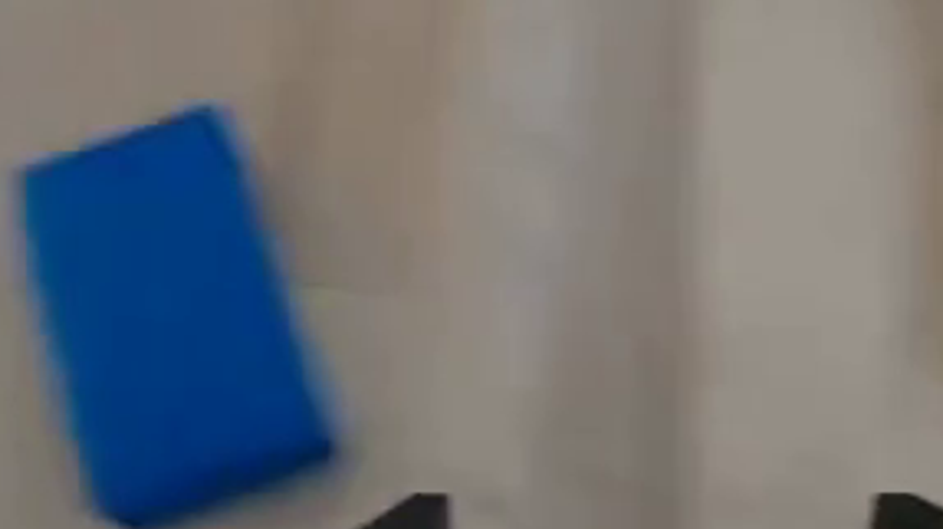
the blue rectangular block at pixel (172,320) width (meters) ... 0.035
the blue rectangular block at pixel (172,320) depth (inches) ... 6.0
